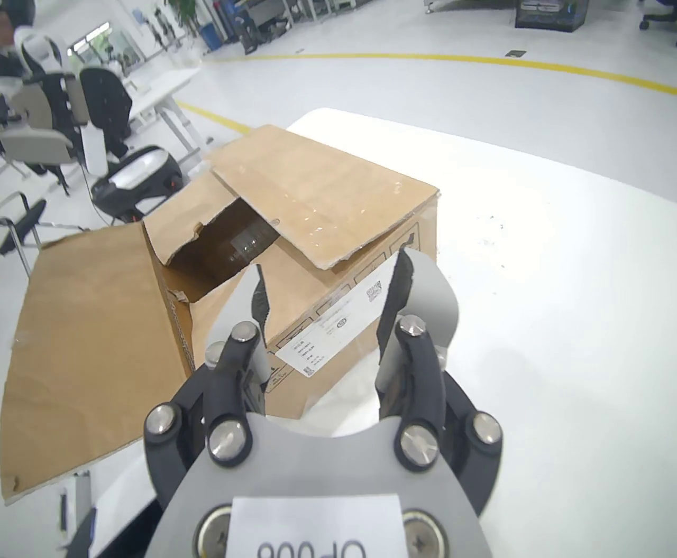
Tell me the distance between the camera and point (x=463, y=54). In metres, please. Answer in JSON.
Answer:
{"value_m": 1.88}
What is the depth value of point (x=377, y=76)? In metres, please. Answer in JSON.
Answer:
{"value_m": 2.10}
i need the depth for point (x=566, y=313)
In metres, please. Answer in JSON.
Answer:
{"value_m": 0.26}
